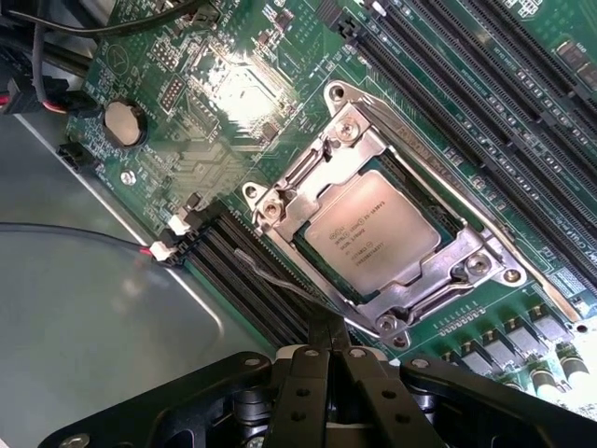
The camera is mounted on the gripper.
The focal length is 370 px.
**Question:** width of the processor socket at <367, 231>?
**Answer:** Best guess: 5.0 cm.

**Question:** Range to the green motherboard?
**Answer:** Maybe 15.3 cm.

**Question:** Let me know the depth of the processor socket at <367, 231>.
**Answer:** 14.5 cm, roughly.

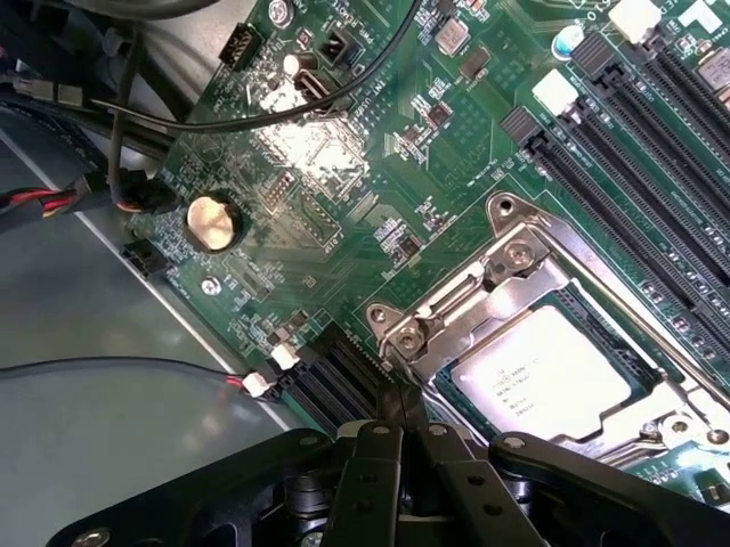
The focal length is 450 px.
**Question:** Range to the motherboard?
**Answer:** Maybe 13.6 cm.

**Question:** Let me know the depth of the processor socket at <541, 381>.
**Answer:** 14.1 cm, roughly.

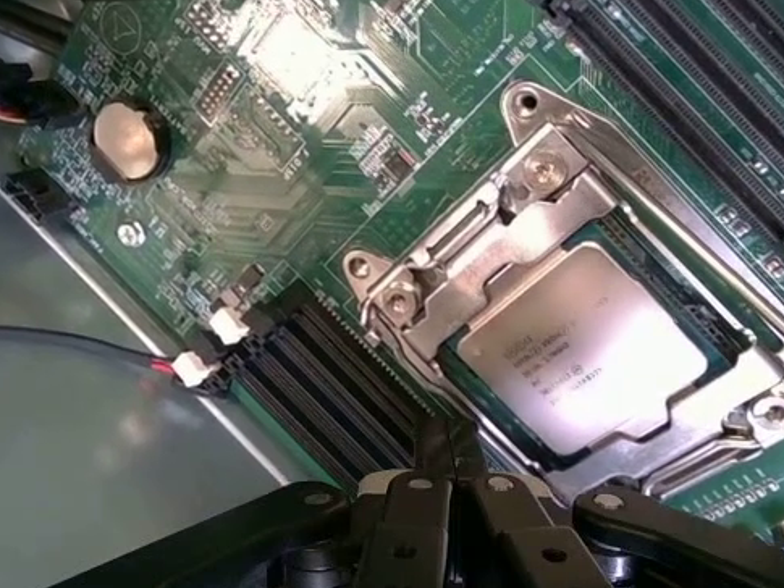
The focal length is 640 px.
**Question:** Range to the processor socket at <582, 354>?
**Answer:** Maybe 14.1 cm.

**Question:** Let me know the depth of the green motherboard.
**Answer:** 14.9 cm, roughly.

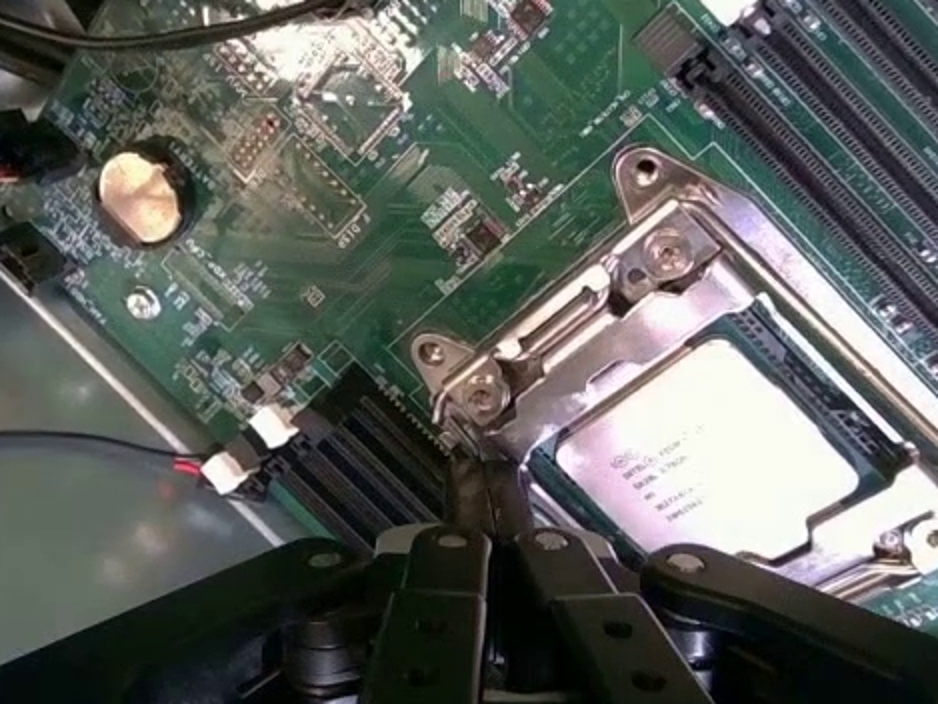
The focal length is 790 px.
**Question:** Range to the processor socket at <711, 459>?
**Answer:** Maybe 14.5 cm.

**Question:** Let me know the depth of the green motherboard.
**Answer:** 15.1 cm, roughly.

